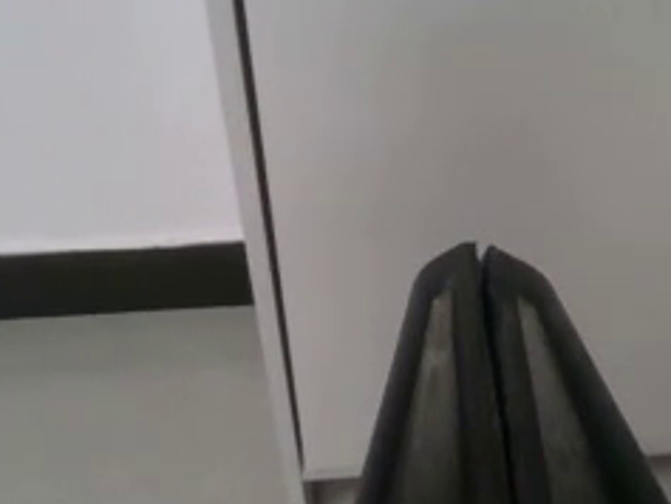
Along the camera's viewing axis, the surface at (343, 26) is 305 mm out.
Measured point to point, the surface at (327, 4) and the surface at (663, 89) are 126 mm apart.
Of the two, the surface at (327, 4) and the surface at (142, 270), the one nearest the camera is the surface at (327, 4).
